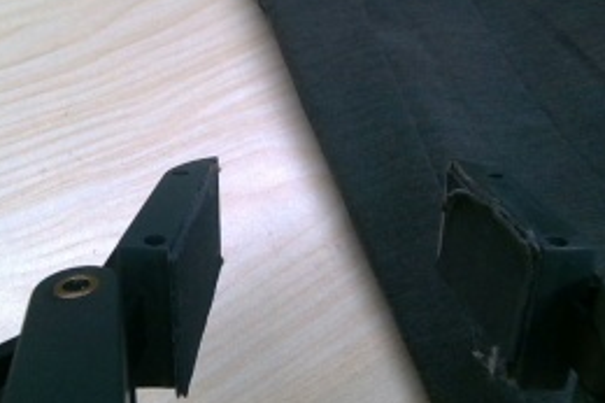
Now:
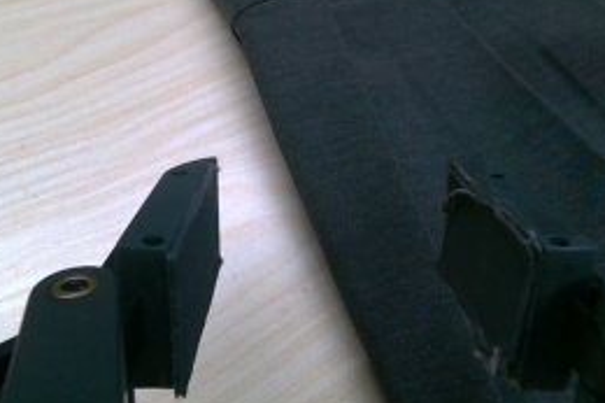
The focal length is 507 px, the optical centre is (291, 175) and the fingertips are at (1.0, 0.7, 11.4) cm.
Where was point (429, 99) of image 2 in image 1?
[447, 69]
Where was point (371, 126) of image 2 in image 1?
[389, 94]
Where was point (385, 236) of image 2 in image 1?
[402, 199]
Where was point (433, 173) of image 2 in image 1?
[450, 138]
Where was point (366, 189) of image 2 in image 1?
[384, 155]
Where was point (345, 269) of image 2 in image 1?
[365, 231]
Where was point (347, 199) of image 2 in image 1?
[367, 164]
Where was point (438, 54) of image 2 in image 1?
[457, 30]
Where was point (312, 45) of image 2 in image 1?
[335, 17]
